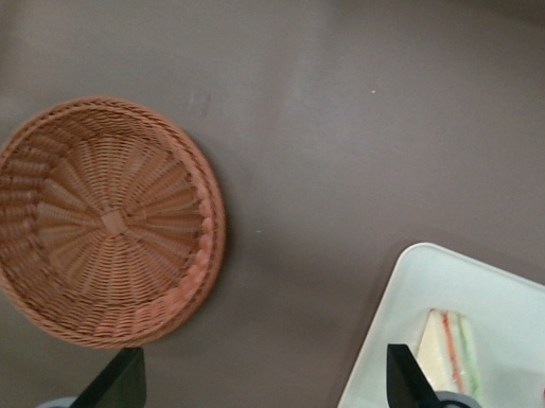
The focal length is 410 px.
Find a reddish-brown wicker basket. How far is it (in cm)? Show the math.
Pixel: (100, 220)
Edge pixels: (14, 133), (194, 312)
Span in the image = sqrt((194 - 14)^2 + (312 - 133)^2) = 254 px
True span: about 29.6 cm
Distance = focal length * true span / span in the image = 410 * 29.6 / 254 = 47.8 cm
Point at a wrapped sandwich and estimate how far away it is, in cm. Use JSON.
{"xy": [450, 348], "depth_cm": 49.5}
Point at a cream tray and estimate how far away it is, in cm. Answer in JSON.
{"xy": [524, 312], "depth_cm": 50.2}
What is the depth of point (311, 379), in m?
0.525
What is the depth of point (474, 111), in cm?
49.5
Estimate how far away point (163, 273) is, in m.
0.518
